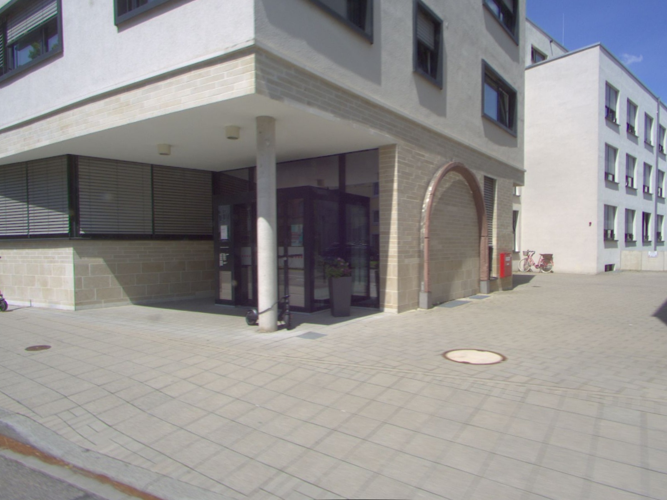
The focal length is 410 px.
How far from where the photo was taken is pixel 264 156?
21.6 ft

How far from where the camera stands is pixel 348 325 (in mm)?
6971

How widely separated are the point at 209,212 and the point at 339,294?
5.33 metres

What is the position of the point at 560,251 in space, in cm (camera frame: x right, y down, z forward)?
(1191, 9, 2069)

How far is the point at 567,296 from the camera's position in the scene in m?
11.4

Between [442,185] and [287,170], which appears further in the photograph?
[287,170]

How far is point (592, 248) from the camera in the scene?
19.5 meters

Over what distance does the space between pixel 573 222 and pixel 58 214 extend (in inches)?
837

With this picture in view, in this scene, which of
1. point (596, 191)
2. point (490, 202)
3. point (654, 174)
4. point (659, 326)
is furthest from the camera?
point (654, 174)

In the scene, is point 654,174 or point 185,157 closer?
point 185,157

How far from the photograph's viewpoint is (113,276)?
32.8 ft

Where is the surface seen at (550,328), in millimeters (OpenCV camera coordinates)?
(3722, 1282, 6747)

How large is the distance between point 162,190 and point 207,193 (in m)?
1.15

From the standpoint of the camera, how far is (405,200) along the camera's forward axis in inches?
331

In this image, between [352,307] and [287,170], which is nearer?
[352,307]

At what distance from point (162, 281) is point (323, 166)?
497cm

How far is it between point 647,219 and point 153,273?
29860 mm

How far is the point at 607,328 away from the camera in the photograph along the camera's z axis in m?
6.66

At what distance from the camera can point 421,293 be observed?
8.79 metres

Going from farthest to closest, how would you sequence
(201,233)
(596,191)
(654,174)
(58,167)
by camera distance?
1. (654,174)
2. (596,191)
3. (201,233)
4. (58,167)

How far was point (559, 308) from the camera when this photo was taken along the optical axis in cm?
891

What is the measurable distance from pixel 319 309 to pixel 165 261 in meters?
4.69

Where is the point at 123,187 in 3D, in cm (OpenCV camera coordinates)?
(-499, -144, 1015)
